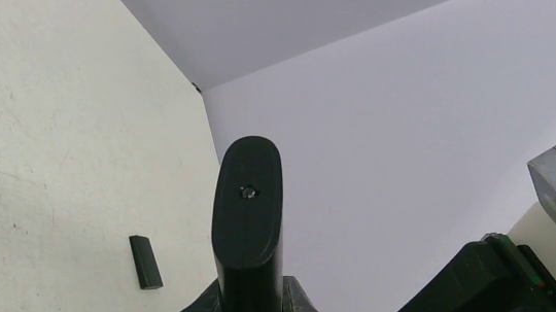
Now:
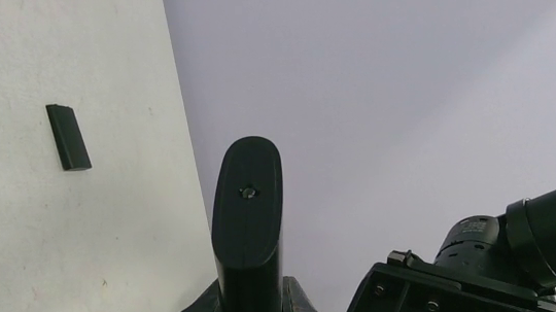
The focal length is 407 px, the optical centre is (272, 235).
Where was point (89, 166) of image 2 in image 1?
[161, 285]
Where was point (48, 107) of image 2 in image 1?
[131, 238]
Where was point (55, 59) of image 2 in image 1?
[136, 201]
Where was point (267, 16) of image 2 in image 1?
[303, 152]
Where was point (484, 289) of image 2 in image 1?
moved
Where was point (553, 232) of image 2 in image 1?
moved
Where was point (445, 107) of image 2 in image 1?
[479, 209]
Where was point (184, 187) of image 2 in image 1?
hidden
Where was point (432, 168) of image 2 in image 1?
hidden
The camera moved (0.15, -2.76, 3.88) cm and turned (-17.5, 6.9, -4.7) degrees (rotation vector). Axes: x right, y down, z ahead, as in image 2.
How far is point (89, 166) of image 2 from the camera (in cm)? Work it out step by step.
Match in image 1: (161, 285)
Lens distortion: small
Corrected for the turn = (161, 285) rotated by (17.5, -6.9, 4.7) degrees = (105, 147)
Parallax in y = 147 - 166 = -19 px
Pixels from centre = 147 - 235 = -88 px
Depth = (focal length · move down - pixels from centre · move ahead) / parallax = (407 · (-2.76) - (-88) · 3.88) / (-19) = (-1123.32 - (-341.44)) / (-19) = -781.88 / (-19) = 41.2 cm
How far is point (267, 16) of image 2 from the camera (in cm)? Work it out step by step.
Match in image 1: (303, 152)
Lens distortion: small
Corrected for the turn = (303, 152) rotated by (17.5, -6.9, 4.7) degrees = (267, 11)
Parallax in y = 11 - 16 = -5 px, too small to triangulate
Depth ≈ 79.3 cm
